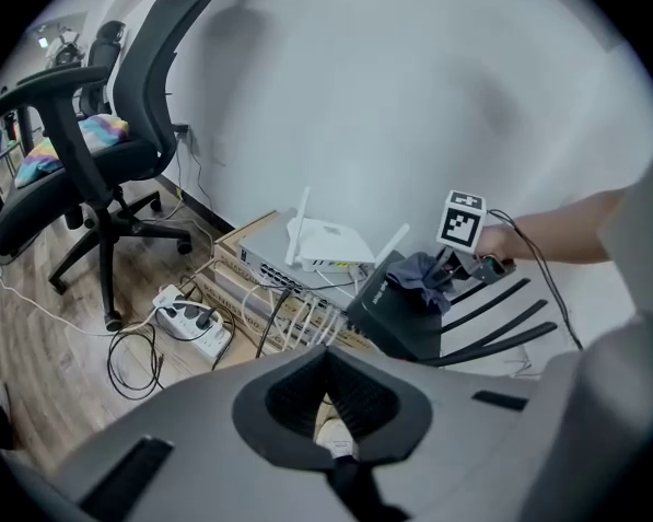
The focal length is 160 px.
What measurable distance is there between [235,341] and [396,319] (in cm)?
40.1

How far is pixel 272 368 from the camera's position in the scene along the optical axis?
72 mm

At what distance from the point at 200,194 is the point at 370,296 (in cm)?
84.0

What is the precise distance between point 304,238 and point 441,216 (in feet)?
1.139

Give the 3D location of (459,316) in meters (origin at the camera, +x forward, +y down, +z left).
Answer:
(0.282, 0.117, -0.282)

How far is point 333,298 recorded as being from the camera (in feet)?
0.909

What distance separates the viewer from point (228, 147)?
0.453 m

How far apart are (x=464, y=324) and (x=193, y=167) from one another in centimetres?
106.4

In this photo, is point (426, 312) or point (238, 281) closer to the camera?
point (426, 312)

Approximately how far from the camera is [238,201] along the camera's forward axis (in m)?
0.572

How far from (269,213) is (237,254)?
0.221m

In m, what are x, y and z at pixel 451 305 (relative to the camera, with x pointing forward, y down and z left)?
(0.332, 0.106, -0.298)

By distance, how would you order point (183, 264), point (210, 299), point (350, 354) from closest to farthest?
point (350, 354) < point (210, 299) < point (183, 264)

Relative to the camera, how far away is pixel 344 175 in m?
0.400

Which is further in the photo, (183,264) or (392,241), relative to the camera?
(183,264)

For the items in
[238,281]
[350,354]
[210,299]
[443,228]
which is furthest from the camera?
[210,299]

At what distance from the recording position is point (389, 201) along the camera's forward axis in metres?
0.397

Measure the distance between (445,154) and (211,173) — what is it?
77.9cm

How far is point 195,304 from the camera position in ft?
1.147

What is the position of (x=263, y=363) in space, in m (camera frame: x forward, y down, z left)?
(0.076, 0.055, 0.034)

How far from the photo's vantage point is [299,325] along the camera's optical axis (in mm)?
342

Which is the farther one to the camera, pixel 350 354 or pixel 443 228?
pixel 443 228

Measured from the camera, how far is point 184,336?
0.311 metres
